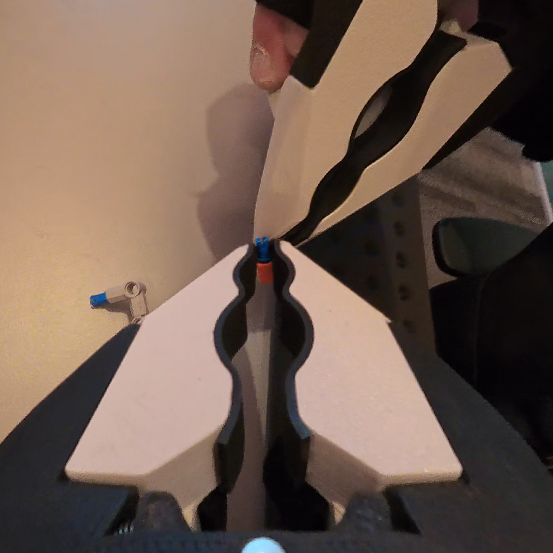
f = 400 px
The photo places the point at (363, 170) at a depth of 14 cm.
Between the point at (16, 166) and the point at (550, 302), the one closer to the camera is the point at (16, 166).
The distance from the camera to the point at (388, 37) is 11 cm.
